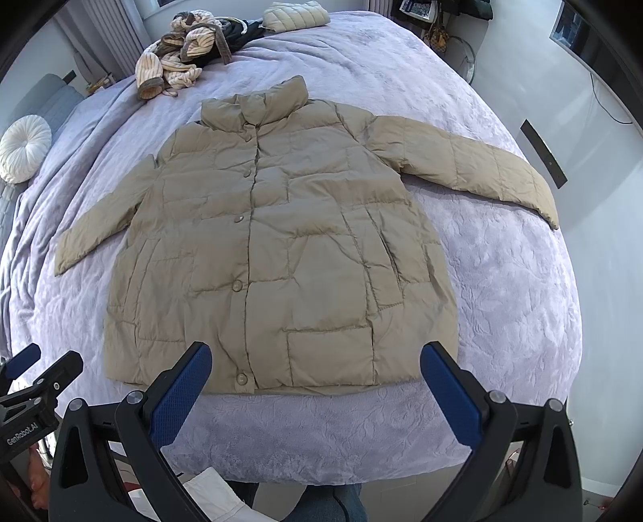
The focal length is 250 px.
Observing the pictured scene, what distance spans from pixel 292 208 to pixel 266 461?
1.182ft

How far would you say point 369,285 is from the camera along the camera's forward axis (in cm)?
30.0

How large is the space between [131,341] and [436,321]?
0.436 metres

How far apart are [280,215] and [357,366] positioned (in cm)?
22.8

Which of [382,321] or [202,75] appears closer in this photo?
[382,321]

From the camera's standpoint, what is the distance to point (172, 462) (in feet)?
0.828

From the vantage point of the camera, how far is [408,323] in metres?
0.282

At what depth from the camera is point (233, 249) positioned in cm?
33.1

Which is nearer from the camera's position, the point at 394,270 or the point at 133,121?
the point at 394,270

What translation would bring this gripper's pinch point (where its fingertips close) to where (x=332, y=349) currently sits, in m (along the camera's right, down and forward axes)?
(0.018, 0.051, 0.147)

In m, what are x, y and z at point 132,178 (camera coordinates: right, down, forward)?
(-0.419, -0.217, 0.416)

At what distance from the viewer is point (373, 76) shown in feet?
1.632

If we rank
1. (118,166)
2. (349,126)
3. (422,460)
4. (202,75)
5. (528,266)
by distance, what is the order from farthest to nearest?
(202,75), (118,166), (349,126), (528,266), (422,460)

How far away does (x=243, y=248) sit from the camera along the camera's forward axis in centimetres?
33.0

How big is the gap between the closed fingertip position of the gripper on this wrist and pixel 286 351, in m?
0.164

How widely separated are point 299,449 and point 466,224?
1.371 feet

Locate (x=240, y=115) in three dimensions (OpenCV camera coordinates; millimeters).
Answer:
(-154, -326, 414)

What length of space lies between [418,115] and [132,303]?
661mm

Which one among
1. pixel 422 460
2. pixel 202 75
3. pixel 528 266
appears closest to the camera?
pixel 422 460

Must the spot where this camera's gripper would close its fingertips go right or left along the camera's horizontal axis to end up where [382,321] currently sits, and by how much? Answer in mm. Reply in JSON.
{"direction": "right", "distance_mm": 78}

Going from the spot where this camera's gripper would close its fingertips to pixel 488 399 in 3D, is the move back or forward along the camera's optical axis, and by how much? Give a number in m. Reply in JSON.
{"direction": "back", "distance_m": 0.069}

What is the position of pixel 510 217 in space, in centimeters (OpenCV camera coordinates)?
(34.8, -10.0, 33.2)

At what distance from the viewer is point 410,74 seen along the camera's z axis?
48.7 cm

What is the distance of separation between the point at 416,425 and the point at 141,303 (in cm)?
43.5

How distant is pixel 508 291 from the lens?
11.67 inches

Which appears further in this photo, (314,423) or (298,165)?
(298,165)

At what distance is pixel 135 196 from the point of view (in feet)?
1.274
